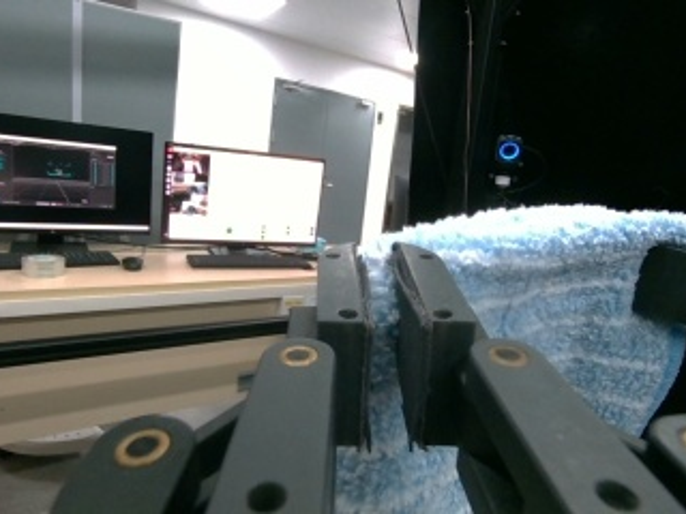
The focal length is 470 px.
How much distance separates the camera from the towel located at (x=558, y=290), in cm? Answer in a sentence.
The range from the camera to the towel located at (x=558, y=290) is 15.4 centimeters.

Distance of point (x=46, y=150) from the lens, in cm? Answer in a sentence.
The estimated depth of point (x=46, y=150) from the camera is 142.0 centimeters.

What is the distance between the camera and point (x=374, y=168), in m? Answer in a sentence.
The camera is separated from point (x=374, y=168) by 5.388 meters.

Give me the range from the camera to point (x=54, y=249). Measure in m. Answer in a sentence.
Point (x=54, y=249) has a depth from the camera of 1.484 meters.

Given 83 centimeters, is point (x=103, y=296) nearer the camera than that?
No

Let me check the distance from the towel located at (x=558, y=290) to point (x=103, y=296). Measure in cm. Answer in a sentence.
Point (x=103, y=296) lies at a distance from the towel located at (x=558, y=290) of about 125.2 centimeters.

